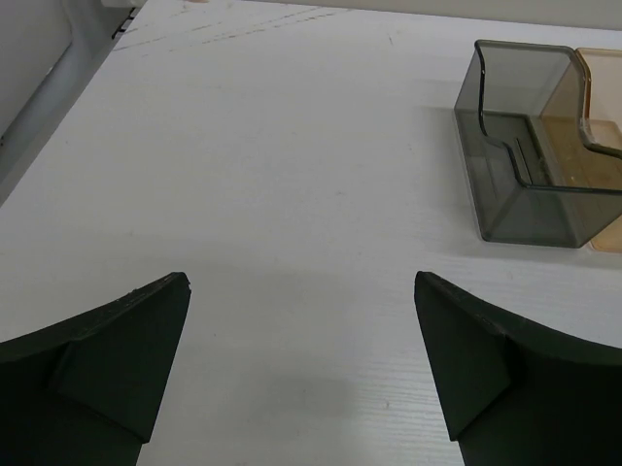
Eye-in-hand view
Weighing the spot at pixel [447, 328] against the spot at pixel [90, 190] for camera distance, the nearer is the spot at pixel [447, 328].
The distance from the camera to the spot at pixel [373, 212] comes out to 28 centimeters.
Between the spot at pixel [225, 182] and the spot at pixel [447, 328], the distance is 22 centimeters.
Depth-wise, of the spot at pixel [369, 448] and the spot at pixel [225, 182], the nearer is the spot at pixel [369, 448].
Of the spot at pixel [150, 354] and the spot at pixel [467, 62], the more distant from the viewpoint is the spot at pixel [467, 62].
